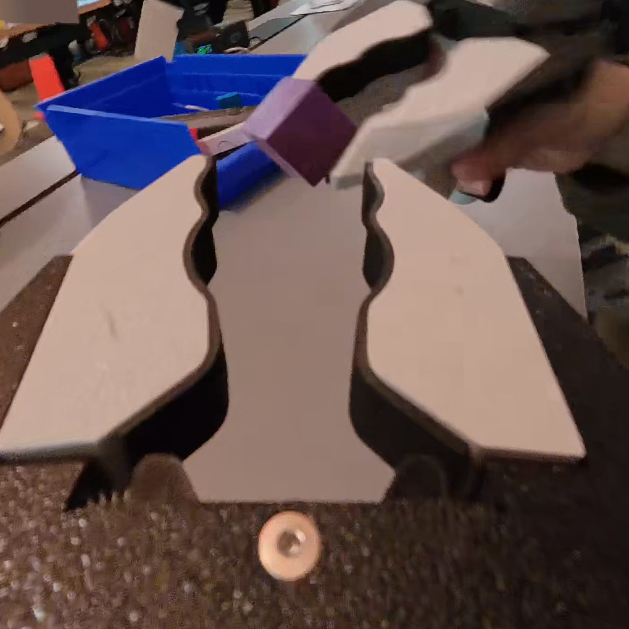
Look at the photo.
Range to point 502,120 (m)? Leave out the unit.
0.164
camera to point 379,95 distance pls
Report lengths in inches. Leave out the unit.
8.1
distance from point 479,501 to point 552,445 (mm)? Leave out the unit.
12
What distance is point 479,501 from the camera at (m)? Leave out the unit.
0.072
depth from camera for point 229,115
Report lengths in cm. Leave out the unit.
53.2
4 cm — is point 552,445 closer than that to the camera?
no
